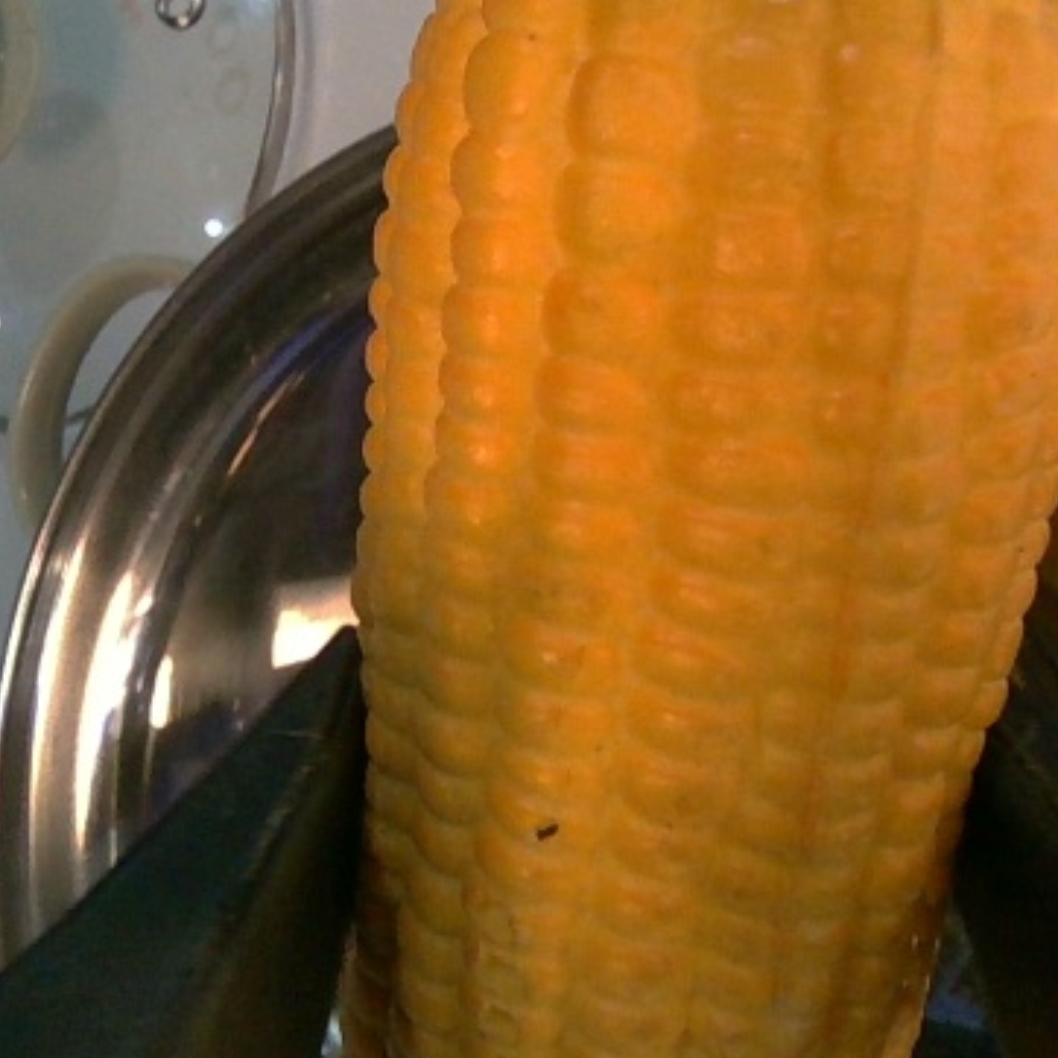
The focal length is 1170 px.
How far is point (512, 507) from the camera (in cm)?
7.6
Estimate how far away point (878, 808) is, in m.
0.08
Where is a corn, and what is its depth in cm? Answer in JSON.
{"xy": [743, 232], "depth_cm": 7.1}
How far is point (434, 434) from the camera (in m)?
0.08
